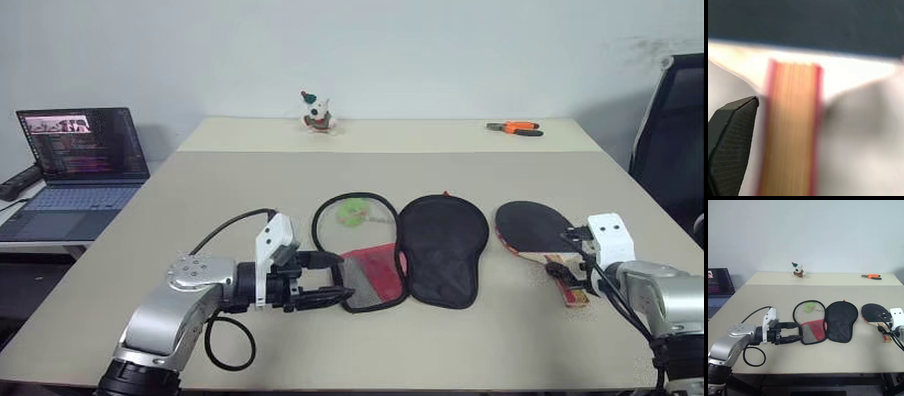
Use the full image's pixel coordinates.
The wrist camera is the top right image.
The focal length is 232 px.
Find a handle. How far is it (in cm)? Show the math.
Position in the image: (790, 136)
Edge pixels: (764, 141), (815, 144)
Apparent size = √((815 − 764)² + (144 − 141)²) = 51 px
Real size ≈ 2.1 cm
Depth = focal length × real size / apparent size = 232 × 2.1 / 51 = 9.6 cm
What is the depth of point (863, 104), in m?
0.122
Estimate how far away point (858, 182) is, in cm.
10.9
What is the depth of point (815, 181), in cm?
9.2
